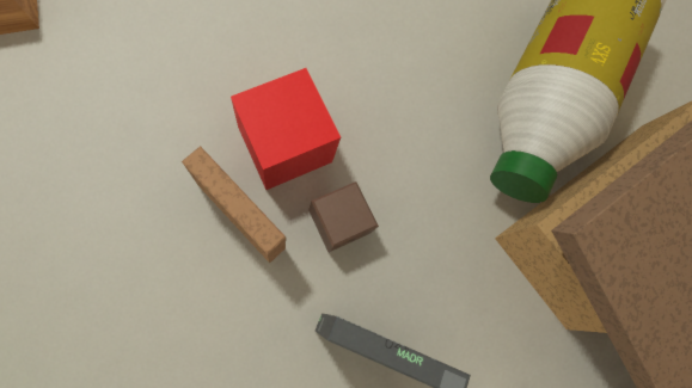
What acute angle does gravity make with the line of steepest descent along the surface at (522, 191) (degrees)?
0°
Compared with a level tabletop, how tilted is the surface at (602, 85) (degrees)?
14°
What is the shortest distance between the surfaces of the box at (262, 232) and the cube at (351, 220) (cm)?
2.1 centimeters
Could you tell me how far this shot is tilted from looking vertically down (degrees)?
16°
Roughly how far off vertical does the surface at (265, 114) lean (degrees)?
90°
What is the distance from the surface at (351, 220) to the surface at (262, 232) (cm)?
5.0 centimeters
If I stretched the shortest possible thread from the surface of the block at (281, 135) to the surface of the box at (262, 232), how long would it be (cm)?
1.5 centimeters
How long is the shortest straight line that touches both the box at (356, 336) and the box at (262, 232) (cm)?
3.9 centimeters
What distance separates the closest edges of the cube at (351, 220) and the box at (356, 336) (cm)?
3.2 centimeters
